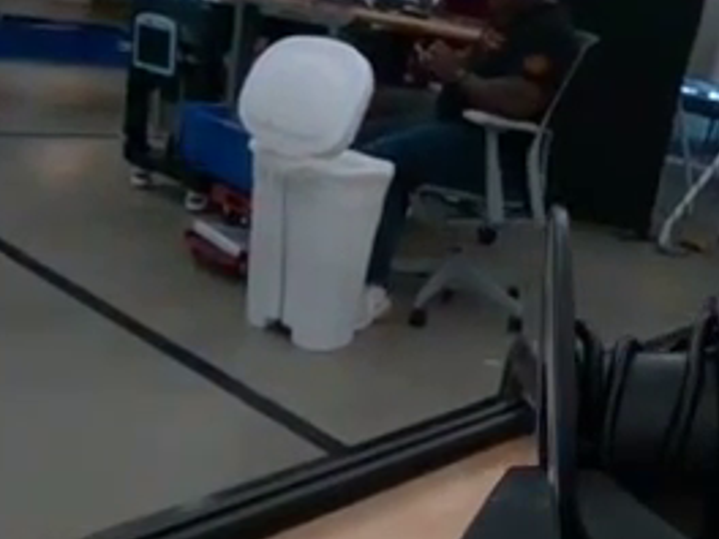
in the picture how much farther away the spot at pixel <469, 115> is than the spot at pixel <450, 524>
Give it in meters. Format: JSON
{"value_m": 2.57}
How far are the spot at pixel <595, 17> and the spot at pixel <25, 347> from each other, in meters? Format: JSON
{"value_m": 2.92}
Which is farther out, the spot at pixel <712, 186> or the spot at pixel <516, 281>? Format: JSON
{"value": "spot at pixel <712, 186>"}
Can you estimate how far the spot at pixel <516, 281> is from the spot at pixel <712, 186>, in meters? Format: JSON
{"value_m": 2.02}
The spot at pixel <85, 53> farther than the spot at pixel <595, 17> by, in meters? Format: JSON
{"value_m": 1.45}
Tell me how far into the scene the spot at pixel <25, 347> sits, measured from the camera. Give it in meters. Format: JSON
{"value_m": 2.50}
